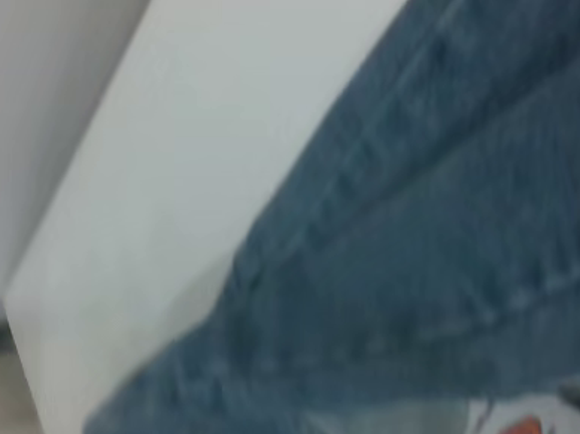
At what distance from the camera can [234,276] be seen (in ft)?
1.158

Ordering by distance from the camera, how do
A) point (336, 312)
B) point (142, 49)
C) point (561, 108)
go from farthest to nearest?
point (142, 49) > point (336, 312) > point (561, 108)

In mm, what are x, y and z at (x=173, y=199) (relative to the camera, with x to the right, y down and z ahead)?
(-52, -8, 404)

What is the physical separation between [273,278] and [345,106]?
8.0 centimetres

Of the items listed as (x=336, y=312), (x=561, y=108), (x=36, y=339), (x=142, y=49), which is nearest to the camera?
(x=561, y=108)

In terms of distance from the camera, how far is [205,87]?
0.348 metres

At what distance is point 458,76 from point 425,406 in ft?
0.297

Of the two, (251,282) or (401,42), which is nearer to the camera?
(401,42)

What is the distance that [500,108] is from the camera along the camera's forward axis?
209mm

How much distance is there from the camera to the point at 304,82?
0.283m

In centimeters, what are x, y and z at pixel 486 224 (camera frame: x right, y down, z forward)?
(4.7, 0.2, 21.7)

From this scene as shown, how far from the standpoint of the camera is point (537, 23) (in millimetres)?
195

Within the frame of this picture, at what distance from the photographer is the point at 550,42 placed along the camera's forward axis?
0.633 feet

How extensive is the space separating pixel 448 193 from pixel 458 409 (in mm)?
57

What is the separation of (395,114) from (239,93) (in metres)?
0.094

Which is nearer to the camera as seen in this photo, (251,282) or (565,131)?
(565,131)

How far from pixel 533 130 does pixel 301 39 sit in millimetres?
99

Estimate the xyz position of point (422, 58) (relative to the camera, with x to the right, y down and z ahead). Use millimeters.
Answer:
(33, -39, 230)

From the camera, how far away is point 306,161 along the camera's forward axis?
0.290 metres

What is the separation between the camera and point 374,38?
247 millimetres

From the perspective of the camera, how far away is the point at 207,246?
382 millimetres

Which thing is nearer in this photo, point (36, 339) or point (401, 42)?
point (401, 42)

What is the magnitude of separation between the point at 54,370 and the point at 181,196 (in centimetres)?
38.2
